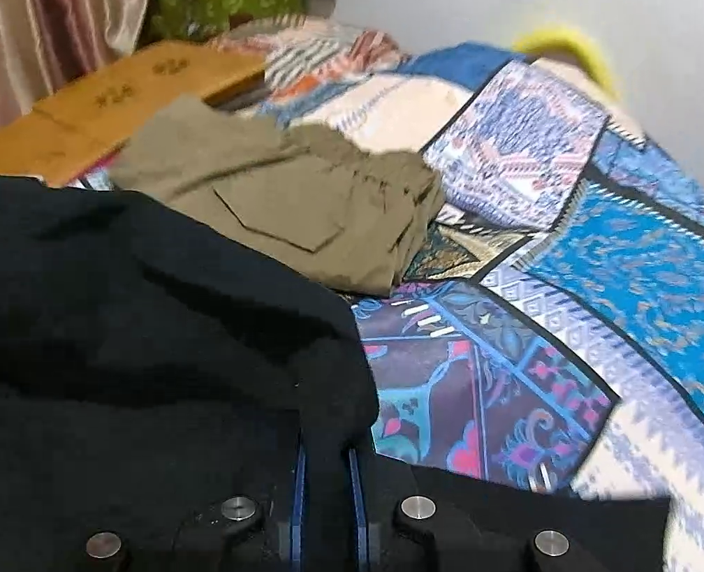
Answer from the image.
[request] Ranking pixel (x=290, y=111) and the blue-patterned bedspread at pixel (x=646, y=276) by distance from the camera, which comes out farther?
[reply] Pixel (x=290, y=111).
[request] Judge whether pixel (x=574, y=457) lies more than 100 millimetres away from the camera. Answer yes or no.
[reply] Yes.
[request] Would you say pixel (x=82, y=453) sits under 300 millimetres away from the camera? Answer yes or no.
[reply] Yes.
